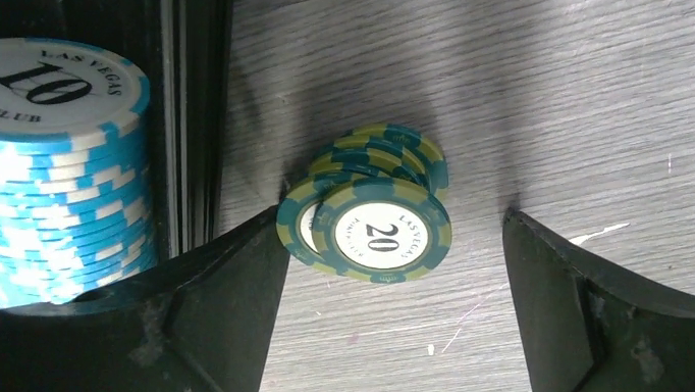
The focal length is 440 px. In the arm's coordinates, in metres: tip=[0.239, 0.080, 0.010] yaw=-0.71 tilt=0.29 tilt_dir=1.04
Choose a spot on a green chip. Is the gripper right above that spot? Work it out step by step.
Green chip: at (381, 231)
Spot straight below the gripper: (394, 216)
Offset right in the image ≈ -0.002 m
Offset up in the image ≈ 0.018 m, after correcting for the viewing angle (in raw pixels, the point is below the landing spot)
Image right, in the arm's axes = (cos(yaw), sin(yaw)) = (cos(-0.71), sin(-0.71)) = (0.758, -0.652)
Image up, in the arm's axes = (-sin(yaw), cos(yaw)) = (0.652, 0.758)
Move = offset right × image right + offset up × image up = -0.002 × (0.758, -0.652) + 0.018 × (0.652, 0.758) = (0.010, 0.015) m
New position = tip + move = (0.239, 0.080) + (0.010, 0.015) = (0.249, 0.095) m
Length of the move = √(0.010² + 0.015²) = 0.018 m
Lined up (within 0.02 m)? 0.018 < 0.02, so yes
